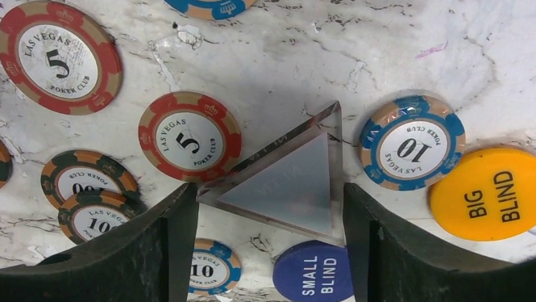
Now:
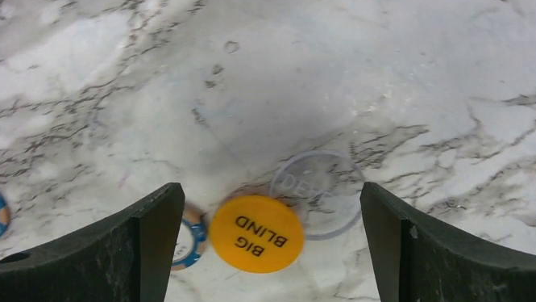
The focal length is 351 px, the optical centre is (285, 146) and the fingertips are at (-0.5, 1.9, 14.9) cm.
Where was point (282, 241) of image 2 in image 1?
[511, 218]
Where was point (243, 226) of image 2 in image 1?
[497, 183]
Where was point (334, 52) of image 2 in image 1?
out of view
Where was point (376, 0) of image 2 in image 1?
out of view
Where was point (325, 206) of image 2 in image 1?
out of view
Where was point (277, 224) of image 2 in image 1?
[528, 200]
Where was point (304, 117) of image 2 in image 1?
out of view
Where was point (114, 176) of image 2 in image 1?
[427, 40]
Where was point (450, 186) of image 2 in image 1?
out of view
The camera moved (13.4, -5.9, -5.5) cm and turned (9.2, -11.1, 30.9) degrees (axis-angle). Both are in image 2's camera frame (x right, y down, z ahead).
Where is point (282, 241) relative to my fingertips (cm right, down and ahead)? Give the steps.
Match in image 1: (511, 218)
Lens distortion: small
Without the rotation = (511, 218) rotated by (-9.2, 11.1, -30.9) degrees = (648, 120)
Shift in x = 648 - 282 = 366 px
Pixels from centre = 648 - 285 = 363 px
Depth = (focal length * move right - pixels from centre * move ahead) / shift = (351 * 13.4 - 363 * (-5.5)) / 366 = (4703.4 - (-1996.5)) / 366 = 6699.9 / 366 = 18.3 cm
Right of the camera = (x - centre x) * depth / focal length = (282 - 285) * 18.3 / 351 = -0.2 cm
Down from the camera = (y - centre y) * depth / focal length = (241 - 146) * 18.3 / 351 = 5.0 cm
Offset = (right, down, depth) - fingertips = (-0.2, 5.0, 18.3) - (-0.5, 1.9, 14.9) = (0.3, 3.1, 3.4) cm
Is that point where the fingertips would close? no
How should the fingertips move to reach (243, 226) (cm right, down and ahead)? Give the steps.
Match in image 1: (497, 183)
Lens distortion: small
Without the rotation = (497, 183) rotated by (-9.2, 11.1, -30.9) degrees = (604, 95)
Shift in x = 604 - 243 = 361 px
Pixels from centre = 604 - 285 = 319 px
Depth = (focal length * move right - pixels from centre * move ahead) / shift = (351 * 13.4 - 319 * (-5.5)) / 361 = (4703.4 - (-1754.5)) / 361 = 6457.9 / 361 = 17.9 cm
Right of the camera = (x - centre x) * depth / focal length = (243 - 285) * 17.9 / 351 = -2.1 cm
Down from the camera = (y - centre y) * depth / focal length = (226 - 146) * 17.9 / 351 = 4.1 cm
Offset = (right, down, depth) - fingertips = (-2.1, 4.1, 17.9) - (-0.5, 1.9, 14.9) = (-1.6, 2.2, 3.0) cm
Is that point where the fingertips would close? no
